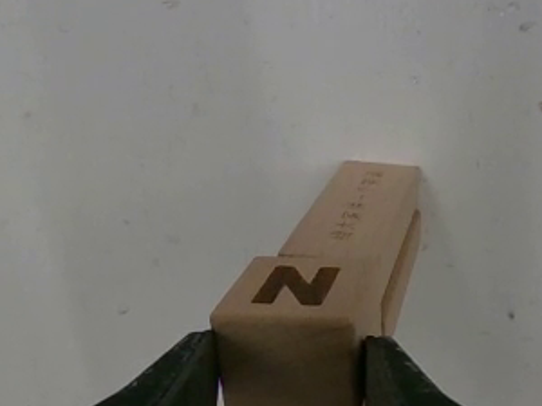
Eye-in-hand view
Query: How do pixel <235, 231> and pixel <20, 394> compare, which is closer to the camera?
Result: pixel <235, 231>
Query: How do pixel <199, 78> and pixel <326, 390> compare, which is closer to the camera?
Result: pixel <326, 390>
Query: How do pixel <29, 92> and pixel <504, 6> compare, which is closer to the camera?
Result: pixel <504, 6>
